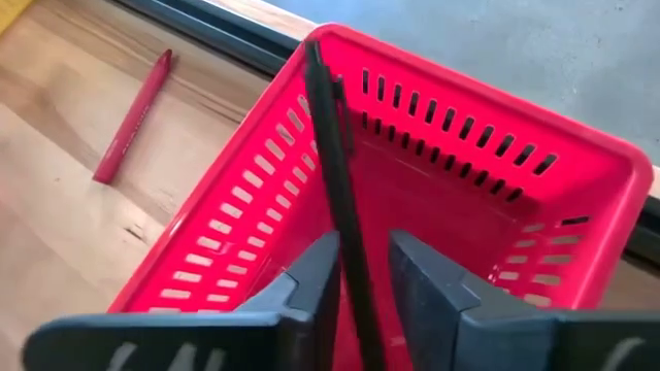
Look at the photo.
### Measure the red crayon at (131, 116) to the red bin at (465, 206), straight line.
around 18.9 cm

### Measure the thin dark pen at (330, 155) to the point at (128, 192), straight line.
around 13.6 cm

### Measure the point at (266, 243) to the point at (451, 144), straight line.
around 9.0 cm

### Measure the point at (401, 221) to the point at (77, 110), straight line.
around 20.8 cm

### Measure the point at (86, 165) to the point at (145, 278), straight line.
around 13.0 cm

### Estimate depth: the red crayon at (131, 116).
around 19.4 cm

